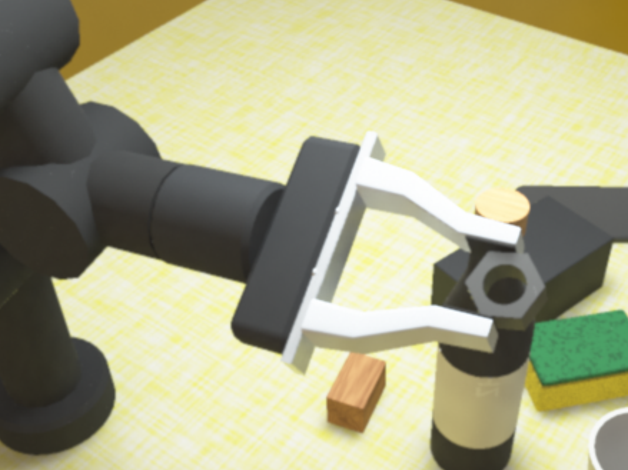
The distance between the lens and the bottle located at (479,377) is 552 mm.
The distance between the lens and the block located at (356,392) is 654 mm.
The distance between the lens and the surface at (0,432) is 651 mm.
